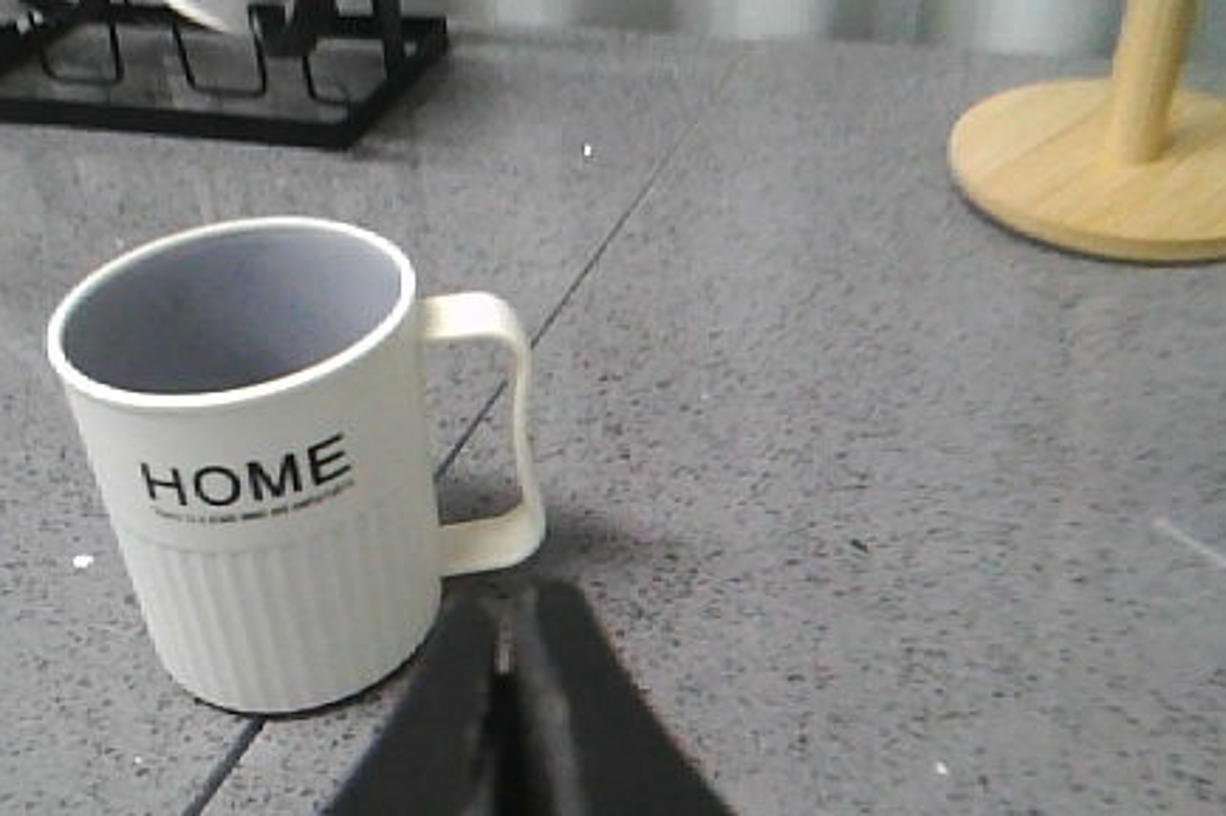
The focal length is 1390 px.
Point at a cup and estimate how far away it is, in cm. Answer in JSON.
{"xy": [238, 362], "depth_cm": 35.4}
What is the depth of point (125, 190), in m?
0.596
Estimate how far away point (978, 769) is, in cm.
30.9
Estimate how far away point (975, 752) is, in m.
0.313
